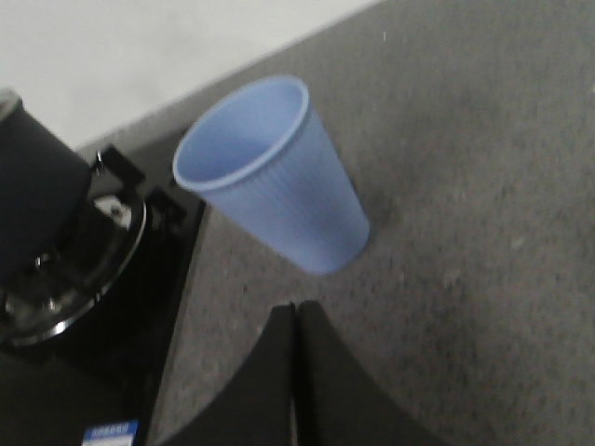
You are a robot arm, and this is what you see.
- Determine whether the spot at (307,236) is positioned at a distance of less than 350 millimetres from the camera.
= yep
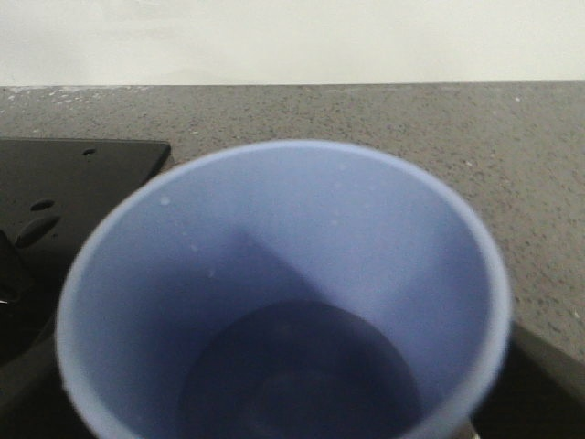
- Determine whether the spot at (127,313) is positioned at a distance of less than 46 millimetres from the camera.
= nope
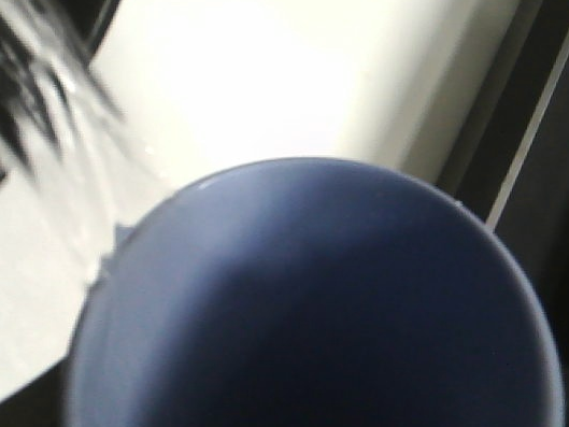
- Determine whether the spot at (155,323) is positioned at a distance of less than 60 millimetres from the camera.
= nope
